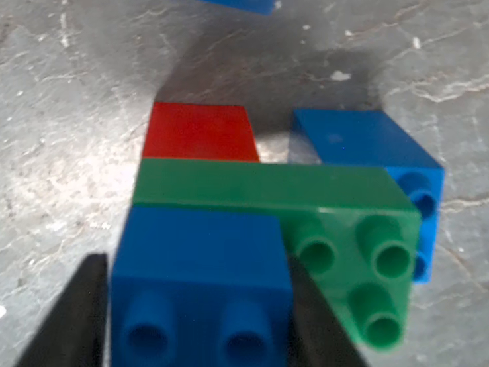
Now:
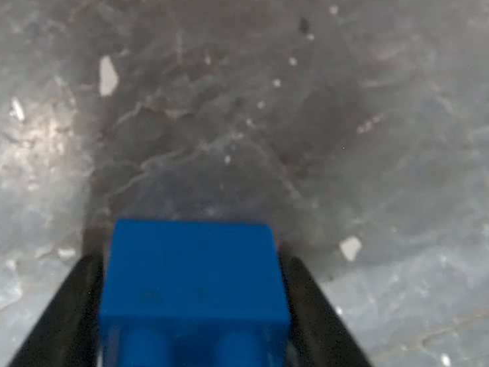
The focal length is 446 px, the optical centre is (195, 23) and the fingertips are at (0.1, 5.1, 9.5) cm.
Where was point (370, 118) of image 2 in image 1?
out of view
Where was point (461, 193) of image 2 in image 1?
out of view
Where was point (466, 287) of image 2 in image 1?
out of view
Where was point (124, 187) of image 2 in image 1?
out of view
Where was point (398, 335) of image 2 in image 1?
[380, 11]
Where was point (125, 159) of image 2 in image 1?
out of view
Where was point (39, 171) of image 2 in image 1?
out of view
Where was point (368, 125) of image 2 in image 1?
out of view
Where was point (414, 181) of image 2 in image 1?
out of view
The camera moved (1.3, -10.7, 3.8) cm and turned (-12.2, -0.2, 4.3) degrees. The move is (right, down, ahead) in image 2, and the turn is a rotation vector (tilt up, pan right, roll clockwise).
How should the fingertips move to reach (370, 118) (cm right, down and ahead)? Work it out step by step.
Same point in image 1: out of view, so can't triangulate
Depth by eye ≈ 8.2 cm
Right of the camera = (x - centre x) * depth / focal length = (370 - 195) * 8.2 / 446 = 3.2 cm
Down from the camera = (y - centre y) * depth / focal length = (118 - 23) * 8.2 / 446 = 1.7 cm
From the fingertips = (right, down, depth) - fingertips = (3.2, 1.7, 8.2) - (0.1, 5.1, 9.5) = (3.1, -3.4, -1.3) cm
Between the fingers? no
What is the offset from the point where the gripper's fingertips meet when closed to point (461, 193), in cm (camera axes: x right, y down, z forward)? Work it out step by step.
Same point in image 1: out of view, so can't triangulate
Depth by eye ≈ 8.9 cm
Right of the camera ≈ 5.3 cm
Down from the camera ≈ 3.2 cm
From the fingertips = (right, down, depth) - fingertips = (5.3, 3.2, 8.9) - (0.1, 5.1, 9.5) = (5.2, -1.9, -0.6) cm
Between the fingers? no
